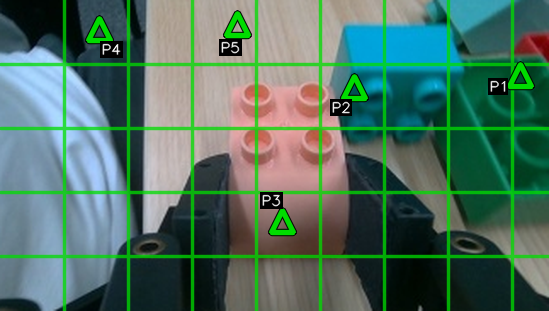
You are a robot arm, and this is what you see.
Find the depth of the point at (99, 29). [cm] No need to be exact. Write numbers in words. Ninety-eight centimetres.
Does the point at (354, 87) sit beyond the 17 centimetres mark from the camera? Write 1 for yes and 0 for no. 0
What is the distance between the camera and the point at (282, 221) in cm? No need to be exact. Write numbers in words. Eight centimetres.
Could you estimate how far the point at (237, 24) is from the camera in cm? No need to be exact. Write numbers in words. Sixteen centimetres.
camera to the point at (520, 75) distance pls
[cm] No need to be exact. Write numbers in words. Twelve centimetres.
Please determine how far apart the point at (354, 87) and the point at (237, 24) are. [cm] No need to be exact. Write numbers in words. Eight centimetres.
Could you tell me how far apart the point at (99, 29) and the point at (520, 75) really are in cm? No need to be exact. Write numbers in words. One hundred eight centimetres.
